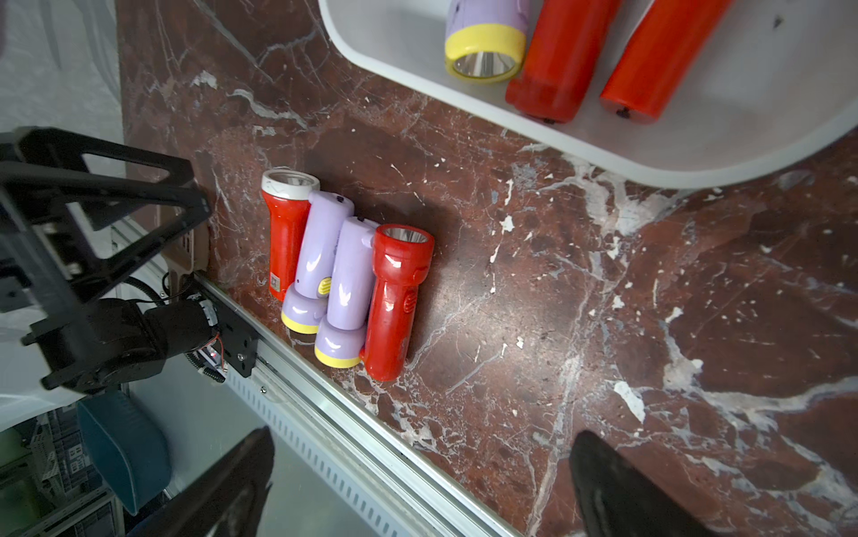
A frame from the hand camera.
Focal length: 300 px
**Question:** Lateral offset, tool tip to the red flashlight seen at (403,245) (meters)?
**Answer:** 0.012 meters to the left

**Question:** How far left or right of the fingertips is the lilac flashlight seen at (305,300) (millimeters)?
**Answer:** 104 millimeters to the left

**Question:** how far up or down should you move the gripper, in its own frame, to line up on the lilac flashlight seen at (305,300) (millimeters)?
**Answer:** 58 millimeters down

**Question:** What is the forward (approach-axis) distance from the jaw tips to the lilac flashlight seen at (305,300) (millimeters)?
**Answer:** 170 millimeters

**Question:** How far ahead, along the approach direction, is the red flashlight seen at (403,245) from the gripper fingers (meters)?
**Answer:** 0.131 meters

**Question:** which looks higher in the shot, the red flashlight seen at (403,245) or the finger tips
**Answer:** the red flashlight seen at (403,245)

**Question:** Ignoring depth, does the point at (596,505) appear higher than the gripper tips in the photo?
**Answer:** no

